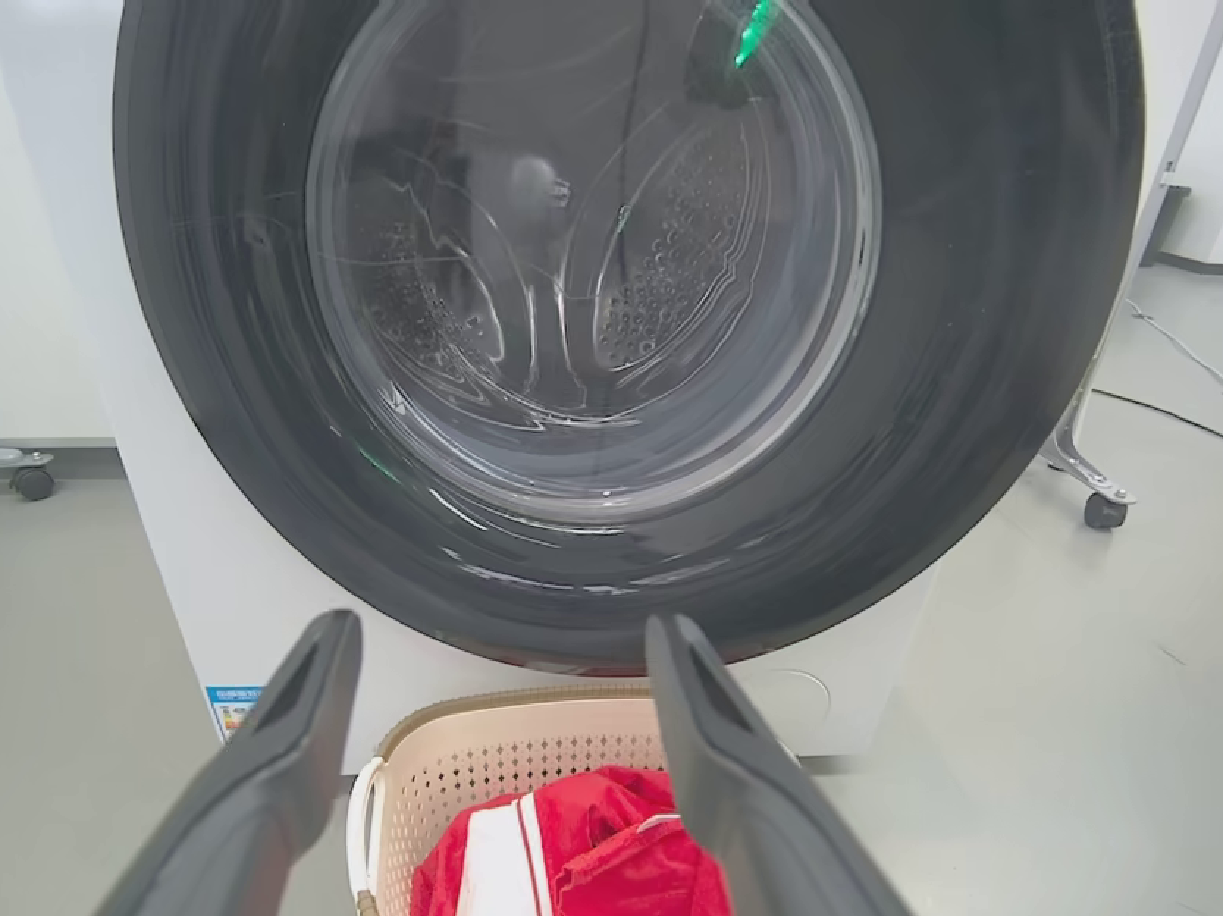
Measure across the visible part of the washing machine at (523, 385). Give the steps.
True size: about 51.9 cm
Opposite edges: (102, 385), (1075, 385)
Apparent size = 1075 - 102 = 973 px
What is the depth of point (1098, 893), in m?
0.549
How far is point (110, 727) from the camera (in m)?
0.709
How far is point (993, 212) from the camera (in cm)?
31.1
